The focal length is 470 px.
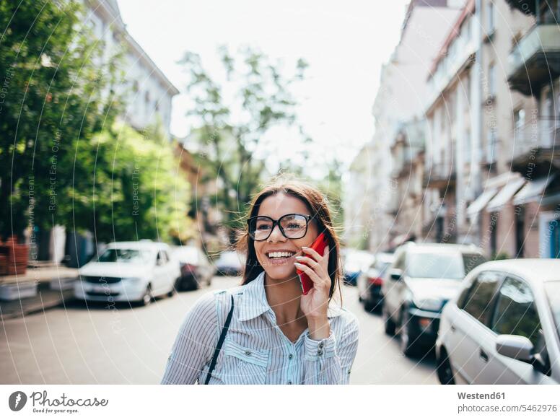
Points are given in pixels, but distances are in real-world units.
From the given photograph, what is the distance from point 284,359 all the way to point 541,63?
4003mm

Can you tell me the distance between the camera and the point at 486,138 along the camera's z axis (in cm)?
884

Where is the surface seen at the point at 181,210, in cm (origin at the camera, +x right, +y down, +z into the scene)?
(-274, 1, 1300)

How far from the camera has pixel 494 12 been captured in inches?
166

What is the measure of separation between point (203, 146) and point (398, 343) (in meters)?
3.88

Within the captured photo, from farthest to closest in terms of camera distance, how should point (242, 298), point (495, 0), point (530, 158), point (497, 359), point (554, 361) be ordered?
point (530, 158) > point (495, 0) > point (497, 359) > point (554, 361) > point (242, 298)

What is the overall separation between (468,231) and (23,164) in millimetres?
9969

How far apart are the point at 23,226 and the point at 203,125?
21.4ft

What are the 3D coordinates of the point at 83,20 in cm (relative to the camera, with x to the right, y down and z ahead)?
(-209, -201, 498)

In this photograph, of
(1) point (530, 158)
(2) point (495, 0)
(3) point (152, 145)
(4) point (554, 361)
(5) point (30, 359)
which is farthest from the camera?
(3) point (152, 145)

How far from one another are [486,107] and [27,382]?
7157mm

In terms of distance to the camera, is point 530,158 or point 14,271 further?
point 14,271

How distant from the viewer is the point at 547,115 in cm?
526

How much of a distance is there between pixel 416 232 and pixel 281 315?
25747mm

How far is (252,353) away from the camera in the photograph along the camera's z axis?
6.16ft

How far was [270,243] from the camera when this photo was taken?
197 centimetres

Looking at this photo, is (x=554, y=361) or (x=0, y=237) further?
(x=0, y=237)

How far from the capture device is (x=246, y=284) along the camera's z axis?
2077mm

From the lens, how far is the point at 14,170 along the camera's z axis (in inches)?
220

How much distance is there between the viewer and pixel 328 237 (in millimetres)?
2100

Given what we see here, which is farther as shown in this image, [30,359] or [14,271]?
[14,271]

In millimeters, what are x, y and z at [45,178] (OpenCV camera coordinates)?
(-3409, -455, 6807)

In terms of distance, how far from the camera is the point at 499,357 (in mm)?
2783
